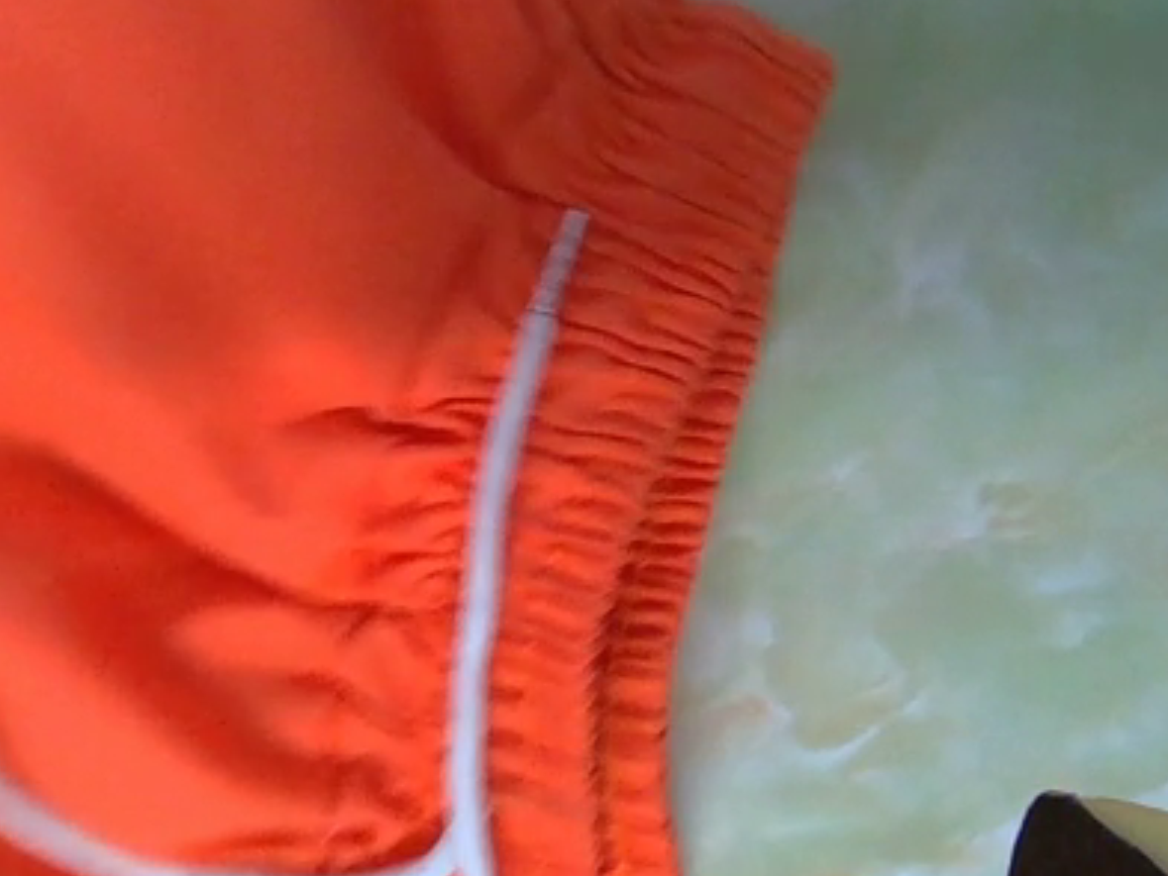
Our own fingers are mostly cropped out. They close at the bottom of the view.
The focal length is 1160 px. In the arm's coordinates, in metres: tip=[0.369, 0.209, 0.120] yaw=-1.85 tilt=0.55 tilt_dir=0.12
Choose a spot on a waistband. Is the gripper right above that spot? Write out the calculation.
Waistband: pixel (670, 443)
Spot straight below the gripper: (582, 681)
Error right in the picture ≈ 0.014 m
Error up in the picture ≈ 0.037 m
Picture right, in the arm's axes = (cos(yaw), sin(yaw)) = (cos(-1.85), sin(-1.85)) = (-0.276, -0.961)
Picture up, in the arm's axes = (-sin(yaw), cos(yaw)) = (0.961, -0.276)
Move = error right * picture right + error up * picture up = 0.014 * (-0.276, -0.961) + 0.037 * (0.961, -0.276) = (0.032, -0.024) m
Goal = tip + move = (0.369, 0.209) + (0.032, -0.024) = (0.401, 0.185) m
Length of the move = sqrt(0.032^2 + (-0.024)^2) = 0.040 m
Lined up (within 0.02 m)? 0.040 >= 0.02, so no
